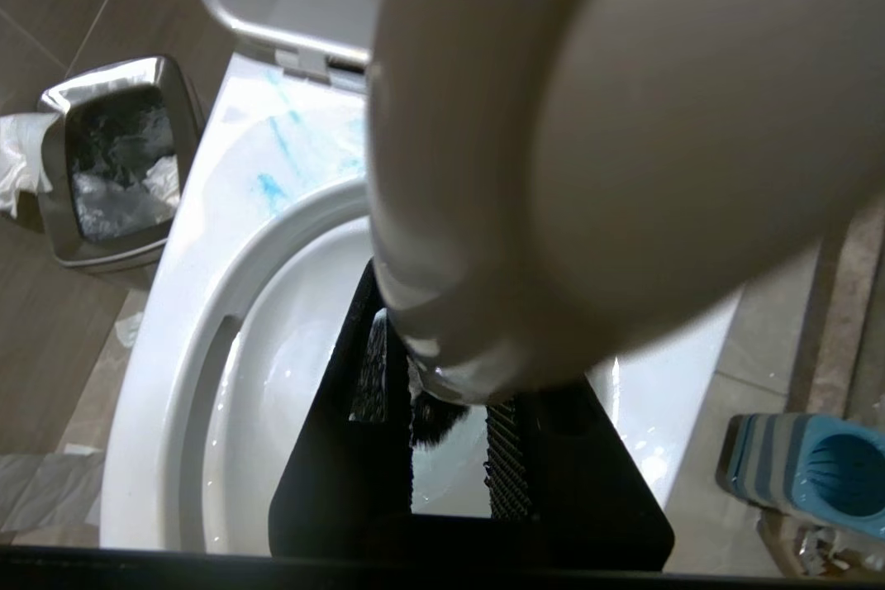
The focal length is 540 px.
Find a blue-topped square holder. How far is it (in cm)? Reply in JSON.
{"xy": [809, 464], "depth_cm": 54.1}
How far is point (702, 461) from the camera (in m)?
0.70
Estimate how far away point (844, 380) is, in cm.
64.9
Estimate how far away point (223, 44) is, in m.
0.84
